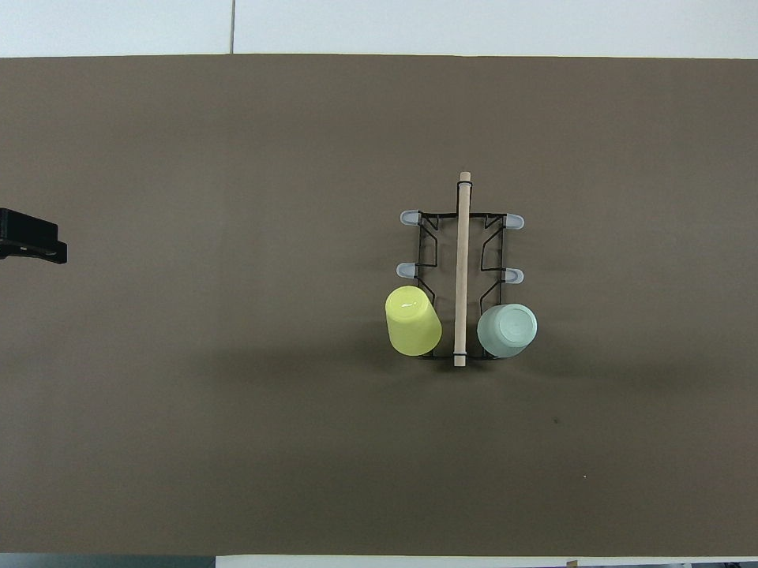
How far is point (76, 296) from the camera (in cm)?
85.2
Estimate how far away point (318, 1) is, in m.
0.915
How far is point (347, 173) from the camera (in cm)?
88.1
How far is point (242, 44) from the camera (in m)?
0.903
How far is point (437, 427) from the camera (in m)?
0.835
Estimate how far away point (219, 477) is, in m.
0.816
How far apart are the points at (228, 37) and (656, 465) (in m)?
0.977
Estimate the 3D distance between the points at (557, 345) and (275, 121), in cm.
58.4
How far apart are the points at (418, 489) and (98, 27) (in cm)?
93.0
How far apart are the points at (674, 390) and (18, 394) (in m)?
1.020
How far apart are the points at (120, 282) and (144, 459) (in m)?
0.276
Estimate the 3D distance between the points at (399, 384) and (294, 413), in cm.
16.8
